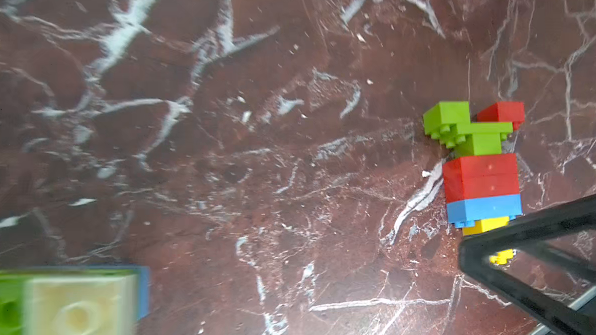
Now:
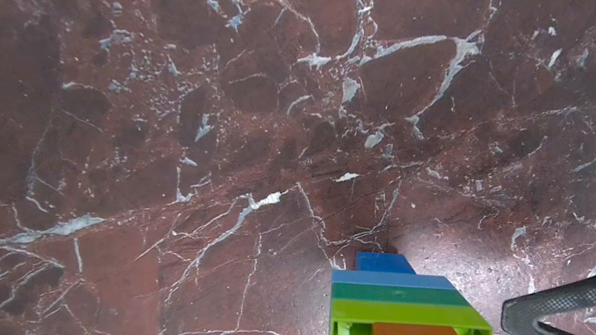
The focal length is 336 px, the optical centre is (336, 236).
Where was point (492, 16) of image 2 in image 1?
[195, 88]
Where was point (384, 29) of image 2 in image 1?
[110, 93]
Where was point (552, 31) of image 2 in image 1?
[241, 99]
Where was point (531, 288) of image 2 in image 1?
[260, 286]
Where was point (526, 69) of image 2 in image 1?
[226, 123]
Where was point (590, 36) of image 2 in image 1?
[269, 103]
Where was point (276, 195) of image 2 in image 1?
[12, 219]
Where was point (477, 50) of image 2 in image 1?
[187, 110]
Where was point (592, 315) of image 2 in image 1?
[314, 305]
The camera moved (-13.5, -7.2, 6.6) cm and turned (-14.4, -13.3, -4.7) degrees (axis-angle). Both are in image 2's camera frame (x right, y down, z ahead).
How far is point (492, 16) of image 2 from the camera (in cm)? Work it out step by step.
Match in image 1: (195, 88)
Lens distortion: small, but non-square pixels can throw off triangulation
Estimated depth ≈ 19.9 cm
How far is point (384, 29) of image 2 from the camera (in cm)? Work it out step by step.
Match in image 1: (110, 93)
Lens distortion: small, but non-square pixels can throw off triangulation
Estimated depth ≈ 19.9 cm
